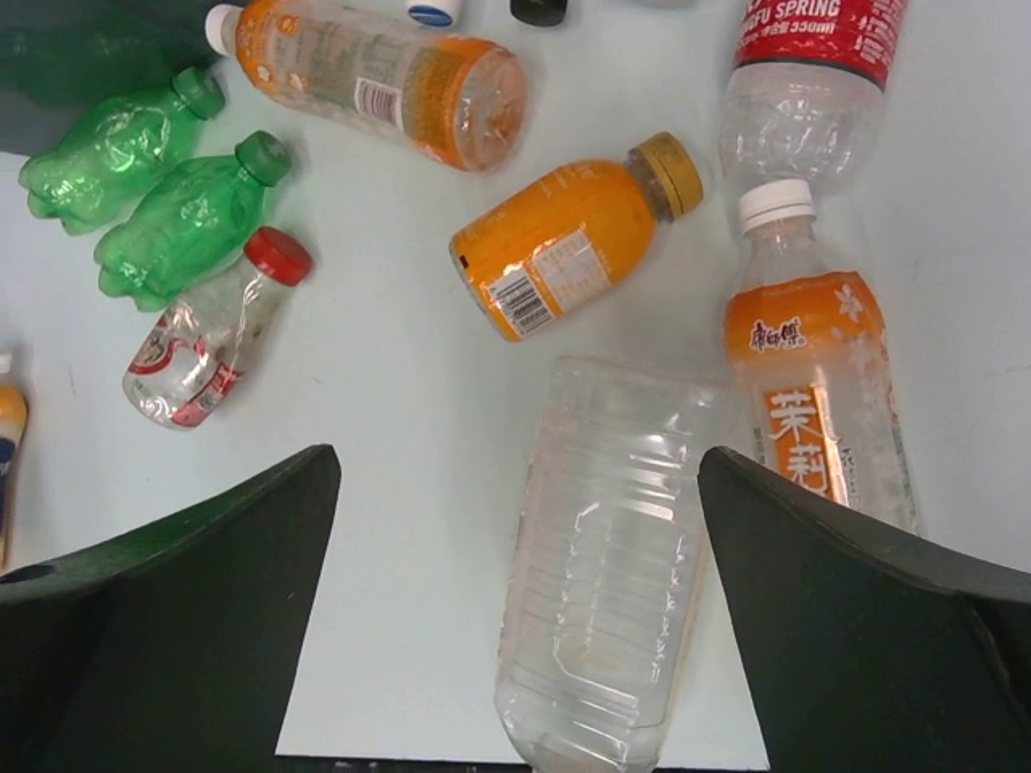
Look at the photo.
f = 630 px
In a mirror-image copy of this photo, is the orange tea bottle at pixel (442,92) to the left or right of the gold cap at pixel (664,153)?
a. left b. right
b
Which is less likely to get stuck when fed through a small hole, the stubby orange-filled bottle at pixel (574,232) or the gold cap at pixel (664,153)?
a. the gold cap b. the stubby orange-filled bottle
a
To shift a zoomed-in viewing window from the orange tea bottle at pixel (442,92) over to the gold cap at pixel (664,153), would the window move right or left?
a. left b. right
b
